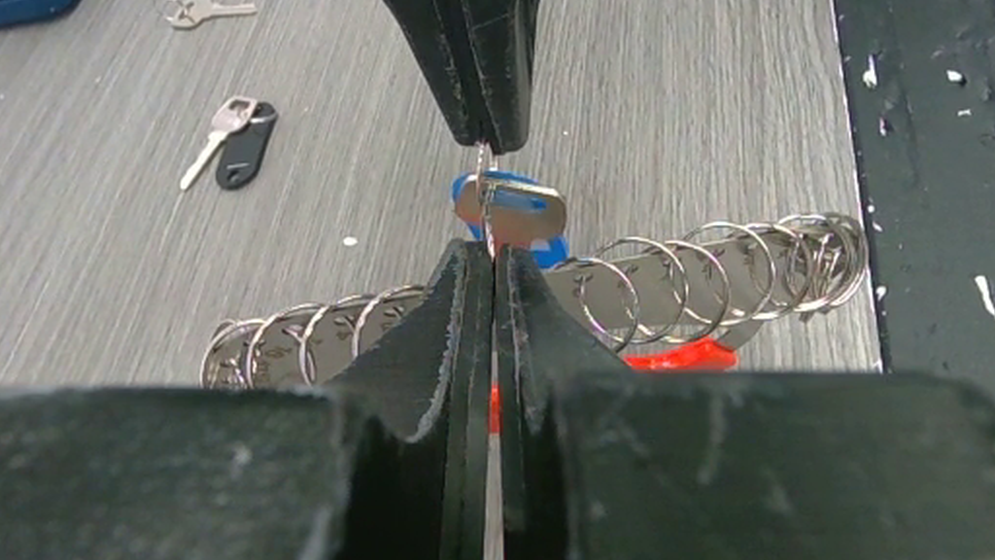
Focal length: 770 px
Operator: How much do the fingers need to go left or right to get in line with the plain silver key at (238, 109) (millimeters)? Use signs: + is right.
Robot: -124
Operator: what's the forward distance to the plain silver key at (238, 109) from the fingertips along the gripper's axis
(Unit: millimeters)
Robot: 173
